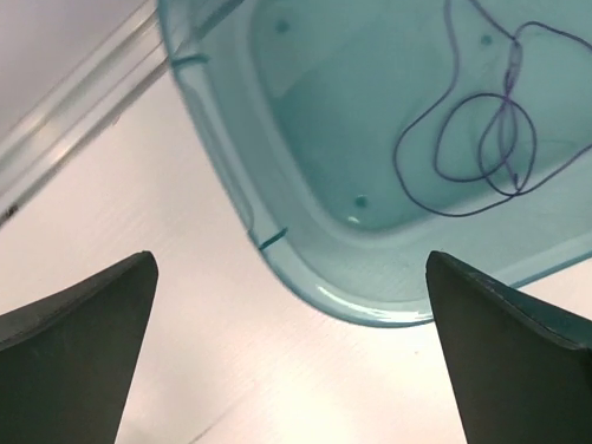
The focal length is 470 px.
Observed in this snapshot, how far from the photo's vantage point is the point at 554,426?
0.078 metres

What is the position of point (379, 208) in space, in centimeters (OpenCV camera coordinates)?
(5.8, -1.0, 32.0)

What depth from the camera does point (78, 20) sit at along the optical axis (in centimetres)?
30.2

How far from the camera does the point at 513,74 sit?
0.993 ft

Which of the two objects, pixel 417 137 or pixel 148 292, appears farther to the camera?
pixel 417 137

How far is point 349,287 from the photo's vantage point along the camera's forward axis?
329mm

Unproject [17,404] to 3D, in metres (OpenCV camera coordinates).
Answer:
(-0.046, 0.030, 0.077)

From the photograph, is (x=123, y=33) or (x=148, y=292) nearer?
(x=148, y=292)

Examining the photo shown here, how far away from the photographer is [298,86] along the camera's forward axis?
30.9 centimetres

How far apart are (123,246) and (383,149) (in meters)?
0.192

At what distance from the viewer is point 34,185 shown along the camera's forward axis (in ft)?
1.056

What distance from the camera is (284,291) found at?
1.081ft

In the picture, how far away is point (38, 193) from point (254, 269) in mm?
160

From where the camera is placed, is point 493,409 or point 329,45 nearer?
point 493,409

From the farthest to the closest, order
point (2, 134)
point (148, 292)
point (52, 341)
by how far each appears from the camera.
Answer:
point (2, 134) > point (148, 292) > point (52, 341)

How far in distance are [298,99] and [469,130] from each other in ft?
0.384

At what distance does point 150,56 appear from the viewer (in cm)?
31.0

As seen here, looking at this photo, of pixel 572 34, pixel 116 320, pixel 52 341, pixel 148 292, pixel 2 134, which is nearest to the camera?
pixel 52 341

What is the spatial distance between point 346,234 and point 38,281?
22.1cm

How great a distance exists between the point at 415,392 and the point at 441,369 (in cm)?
2.6

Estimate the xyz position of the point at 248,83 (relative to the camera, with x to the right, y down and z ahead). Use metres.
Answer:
(-0.032, -0.093, 0.309)

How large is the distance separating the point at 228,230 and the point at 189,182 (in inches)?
1.68

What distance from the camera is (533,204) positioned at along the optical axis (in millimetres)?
319
